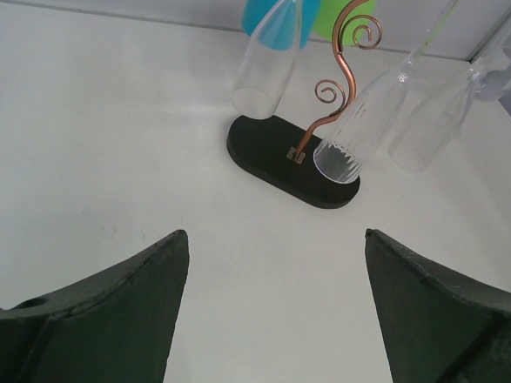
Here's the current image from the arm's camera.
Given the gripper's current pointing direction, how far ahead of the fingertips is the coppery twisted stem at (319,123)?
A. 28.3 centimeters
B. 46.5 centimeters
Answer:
A
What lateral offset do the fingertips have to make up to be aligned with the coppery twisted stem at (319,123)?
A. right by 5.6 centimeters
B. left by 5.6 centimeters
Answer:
A
